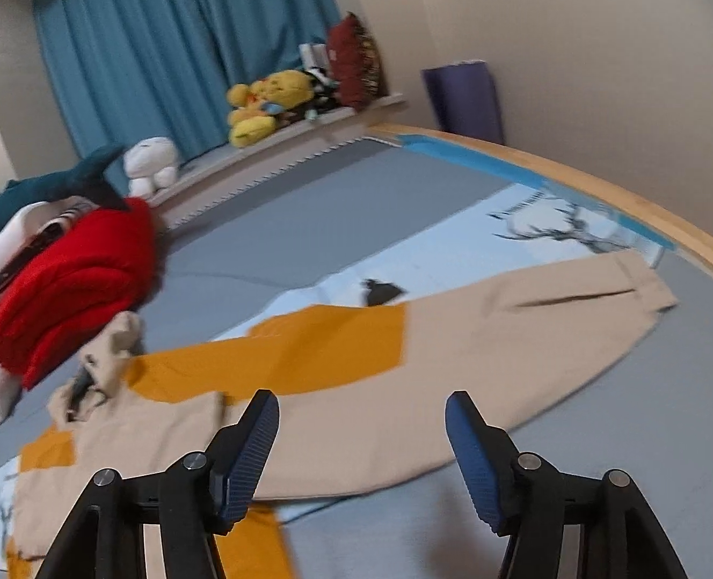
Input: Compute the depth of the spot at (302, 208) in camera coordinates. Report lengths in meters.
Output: About 0.78 meters.
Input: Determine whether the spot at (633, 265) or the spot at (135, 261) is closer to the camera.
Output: The spot at (633, 265).
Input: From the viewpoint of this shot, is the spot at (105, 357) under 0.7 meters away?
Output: Yes.
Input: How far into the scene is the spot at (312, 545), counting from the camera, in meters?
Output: About 0.21 meters.
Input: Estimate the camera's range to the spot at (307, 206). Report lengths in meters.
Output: About 0.77 meters.
